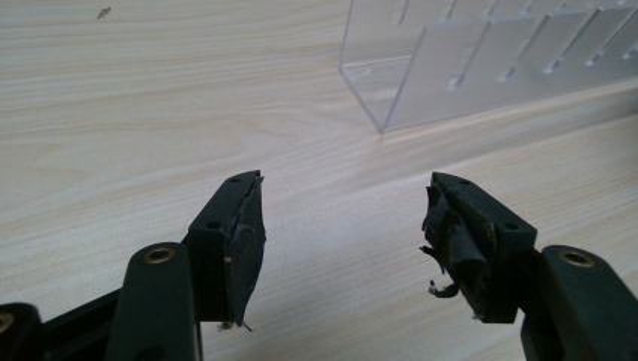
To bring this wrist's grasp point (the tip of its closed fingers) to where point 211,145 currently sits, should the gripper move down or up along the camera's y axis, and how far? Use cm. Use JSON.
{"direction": "up", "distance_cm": 2.7}

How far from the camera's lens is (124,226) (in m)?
0.147

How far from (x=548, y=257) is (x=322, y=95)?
171 mm

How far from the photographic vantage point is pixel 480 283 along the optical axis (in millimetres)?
76

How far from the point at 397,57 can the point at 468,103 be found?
0.065 m

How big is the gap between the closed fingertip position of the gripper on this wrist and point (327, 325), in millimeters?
57

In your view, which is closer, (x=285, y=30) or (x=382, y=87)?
(x=382, y=87)

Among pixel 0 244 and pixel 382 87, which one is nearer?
pixel 0 244

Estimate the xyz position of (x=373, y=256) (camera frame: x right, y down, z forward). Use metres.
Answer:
(0.026, 0.036, 0.154)

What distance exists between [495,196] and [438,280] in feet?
0.220

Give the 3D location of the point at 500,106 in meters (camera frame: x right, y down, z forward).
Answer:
(0.127, -0.052, 0.228)

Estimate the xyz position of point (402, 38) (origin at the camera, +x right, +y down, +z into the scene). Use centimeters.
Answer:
(5.8, -9.9, 22.6)

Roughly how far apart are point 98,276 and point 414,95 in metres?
0.174

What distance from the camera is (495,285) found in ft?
0.240

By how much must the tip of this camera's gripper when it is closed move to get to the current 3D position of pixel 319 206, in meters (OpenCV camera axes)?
(-0.009, 0.006, 0.053)

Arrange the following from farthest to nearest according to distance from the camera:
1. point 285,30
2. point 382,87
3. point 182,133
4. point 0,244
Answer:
1. point 285,30
2. point 382,87
3. point 182,133
4. point 0,244

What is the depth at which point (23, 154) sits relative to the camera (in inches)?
6.38

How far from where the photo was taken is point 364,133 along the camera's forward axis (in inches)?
7.86

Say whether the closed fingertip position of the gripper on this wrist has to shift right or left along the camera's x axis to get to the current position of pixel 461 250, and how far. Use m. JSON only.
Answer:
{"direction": "right", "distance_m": 0.026}

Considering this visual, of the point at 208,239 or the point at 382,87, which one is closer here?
the point at 208,239

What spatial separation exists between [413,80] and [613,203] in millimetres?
144

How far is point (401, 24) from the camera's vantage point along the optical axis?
21.6 centimetres

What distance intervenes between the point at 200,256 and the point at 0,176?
5.95 inches

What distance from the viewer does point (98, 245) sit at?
14.1 centimetres

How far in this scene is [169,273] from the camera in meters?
0.062

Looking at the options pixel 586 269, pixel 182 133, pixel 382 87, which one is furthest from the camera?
pixel 382 87

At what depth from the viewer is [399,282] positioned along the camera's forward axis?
0.149m
